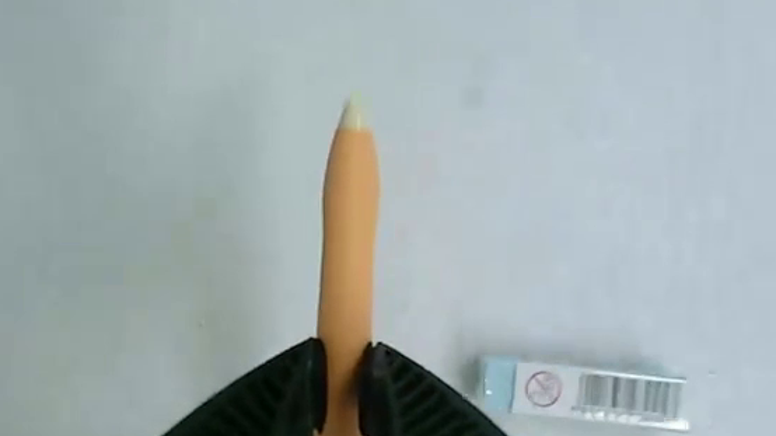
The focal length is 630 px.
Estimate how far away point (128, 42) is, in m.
0.199
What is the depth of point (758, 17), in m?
0.190
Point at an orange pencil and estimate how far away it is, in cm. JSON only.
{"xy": [352, 173], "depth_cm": 13.4}
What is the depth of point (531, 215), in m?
0.195
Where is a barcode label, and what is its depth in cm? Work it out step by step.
Position in the image: (600, 391)
Endpoints: (579, 390), (679, 401)
Size in pixels = sqrt((679 - 579)**2 + (401 - 390)**2) = 101 px
True size ~ 2.8 cm
Depth = focal length * true size / size in pixels = 630 * 2.8 / 101 = 17.5 cm
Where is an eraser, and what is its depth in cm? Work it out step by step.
Position in the image: (523, 387)
Endpoints: (479, 383), (682, 402)
Size in pixels = sqrt((682 - 479)**2 + (402 - 383)**2) = 204 px
True size ~ 5.6 cm
Depth = focal length * true size / size in pixels = 630 * 5.6 / 204 = 17.3 cm
